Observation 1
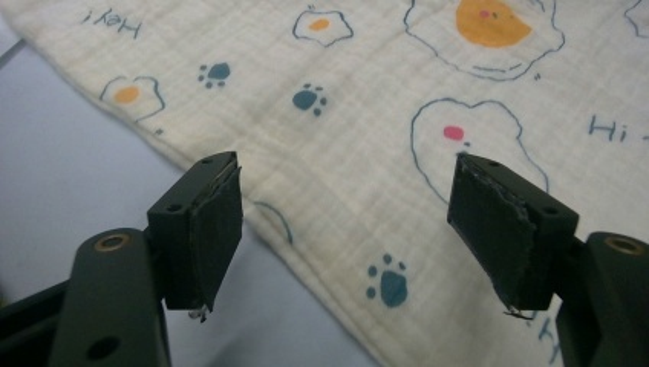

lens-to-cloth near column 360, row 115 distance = 14.8 centimetres.
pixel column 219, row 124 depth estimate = 14.4 centimetres.
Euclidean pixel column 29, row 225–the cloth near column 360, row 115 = 13.5 centimetres.
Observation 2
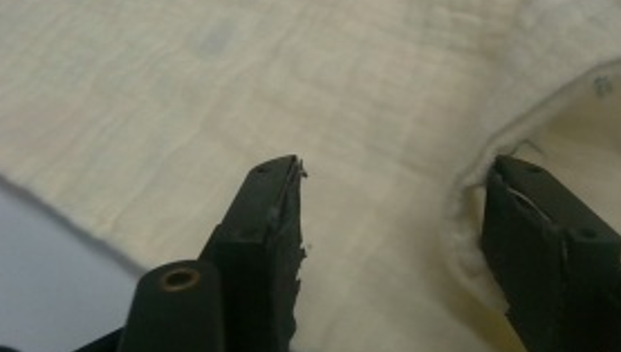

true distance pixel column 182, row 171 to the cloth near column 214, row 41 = 5.8 centimetres.
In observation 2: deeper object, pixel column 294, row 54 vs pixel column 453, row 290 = Pixel column 294, row 54.
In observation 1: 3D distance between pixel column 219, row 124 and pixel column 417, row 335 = 11.2 centimetres.
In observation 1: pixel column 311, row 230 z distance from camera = 12.2 centimetres.
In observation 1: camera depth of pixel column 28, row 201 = 12.6 centimetres.
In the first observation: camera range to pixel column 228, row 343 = 10.3 centimetres.
